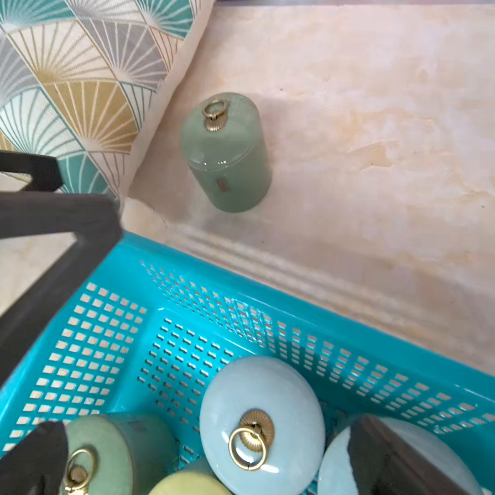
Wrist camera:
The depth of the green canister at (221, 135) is 11.1in.
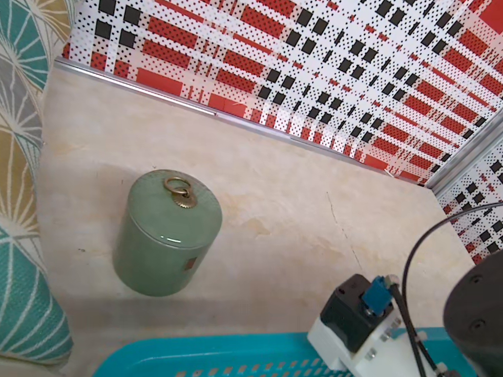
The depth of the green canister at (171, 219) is 11.3in.
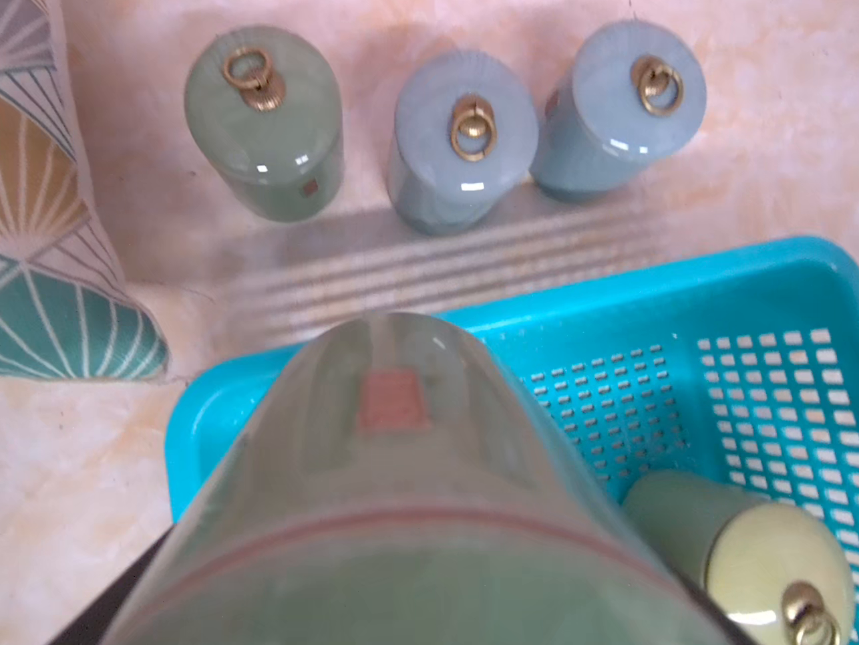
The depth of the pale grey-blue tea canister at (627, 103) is 9.9in.
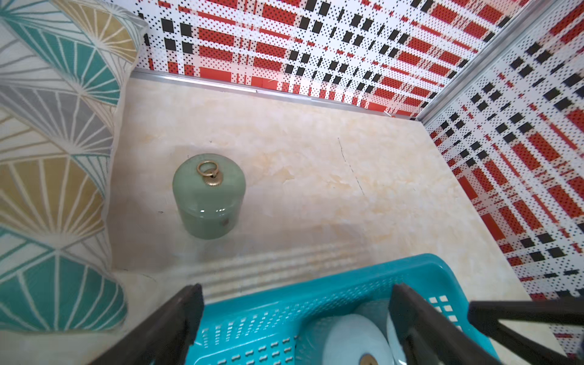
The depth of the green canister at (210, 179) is 9.3in.
